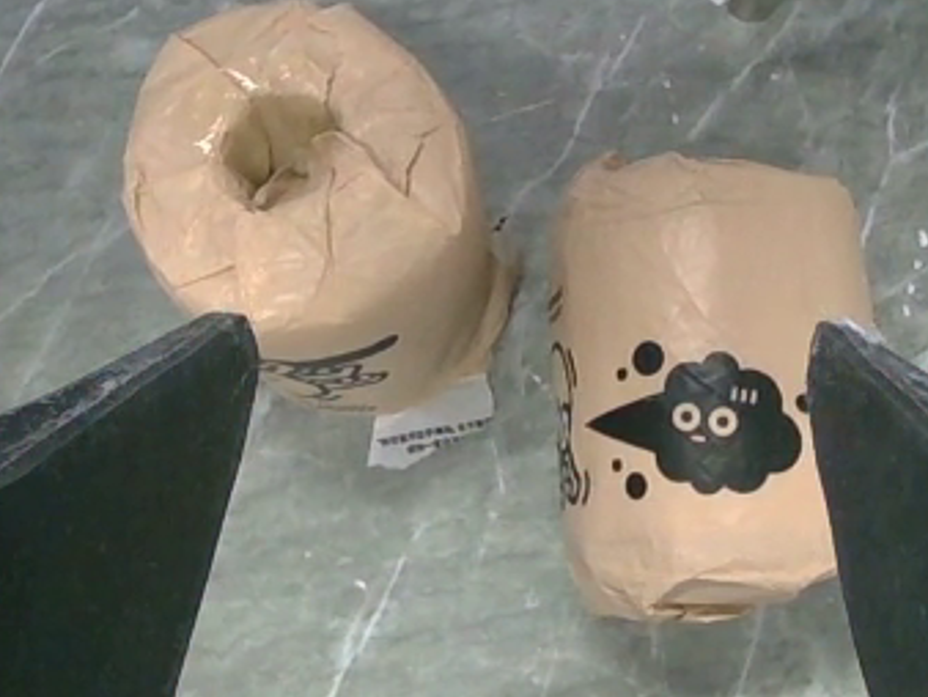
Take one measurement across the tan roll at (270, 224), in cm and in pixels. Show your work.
Actual span ~ 9.5 cm
Opposite edges: (153, 264), (471, 158)
Span in pixels = sqrt((471 - 153)**2 + (264 - 158)**2) = 335 px
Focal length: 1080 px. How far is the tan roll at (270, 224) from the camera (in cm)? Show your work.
Depth = focal length * actual span / span in pixels = 1080 * 9.5 / 335 = 30.6 cm
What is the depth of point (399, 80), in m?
0.322
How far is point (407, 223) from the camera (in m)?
0.302
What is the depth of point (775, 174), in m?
0.332
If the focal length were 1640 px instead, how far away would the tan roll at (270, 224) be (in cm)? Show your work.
Depth = focal length * actual span / span in pixels = 1640 * 9.5 / 335 = 46.5 cm
